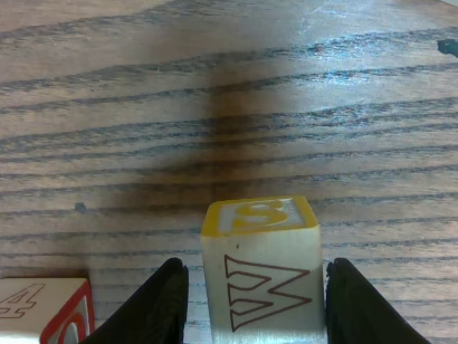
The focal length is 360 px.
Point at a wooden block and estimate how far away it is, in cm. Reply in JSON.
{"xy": [260, 267], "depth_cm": 8.3}
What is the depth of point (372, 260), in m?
0.119
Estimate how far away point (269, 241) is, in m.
0.084
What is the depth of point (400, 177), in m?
0.114
